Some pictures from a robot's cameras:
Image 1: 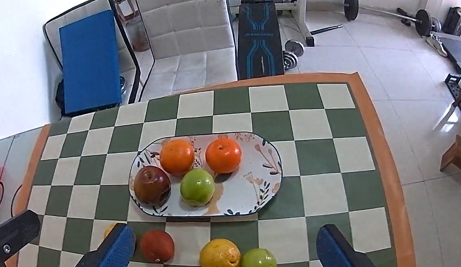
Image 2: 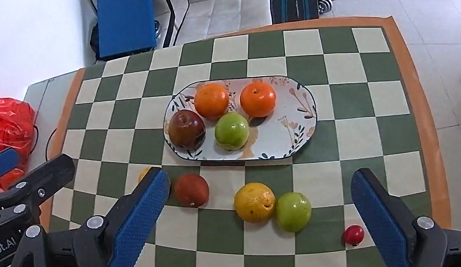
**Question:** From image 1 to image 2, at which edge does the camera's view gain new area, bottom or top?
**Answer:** Bottom.

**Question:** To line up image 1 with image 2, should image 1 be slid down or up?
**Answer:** Up.

